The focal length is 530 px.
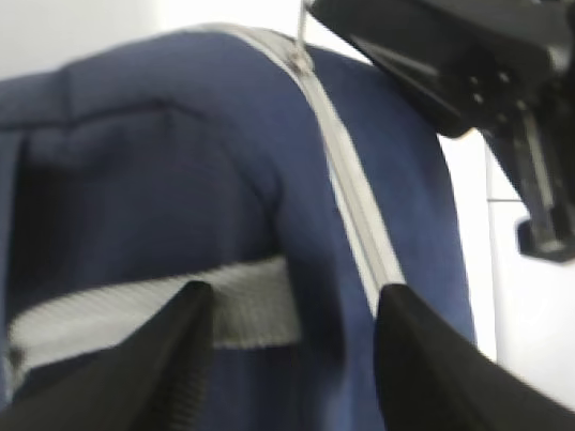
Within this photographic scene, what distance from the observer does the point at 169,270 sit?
123mm

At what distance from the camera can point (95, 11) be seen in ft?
1.011

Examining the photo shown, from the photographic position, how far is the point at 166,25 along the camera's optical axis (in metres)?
0.343

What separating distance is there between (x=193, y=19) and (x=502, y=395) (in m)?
0.335

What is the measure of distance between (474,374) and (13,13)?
290 mm

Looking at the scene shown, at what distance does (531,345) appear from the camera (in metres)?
0.727

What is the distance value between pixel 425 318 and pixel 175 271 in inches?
2.24

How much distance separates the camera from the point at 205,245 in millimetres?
122

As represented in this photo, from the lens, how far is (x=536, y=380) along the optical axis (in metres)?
0.729

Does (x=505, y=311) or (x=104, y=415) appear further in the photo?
(x=505, y=311)

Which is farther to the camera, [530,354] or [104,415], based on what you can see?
[530,354]

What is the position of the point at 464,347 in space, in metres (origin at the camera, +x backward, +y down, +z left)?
(-0.093, 0.023, -0.031)

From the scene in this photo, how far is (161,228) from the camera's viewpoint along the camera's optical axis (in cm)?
12.3

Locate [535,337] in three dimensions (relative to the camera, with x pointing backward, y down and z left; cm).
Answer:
(-72.3, 16.4, -33.5)

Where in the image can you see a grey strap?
[150,313]

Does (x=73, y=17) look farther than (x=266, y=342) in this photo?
Yes

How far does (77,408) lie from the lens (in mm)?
73

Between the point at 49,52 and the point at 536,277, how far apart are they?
0.653 meters
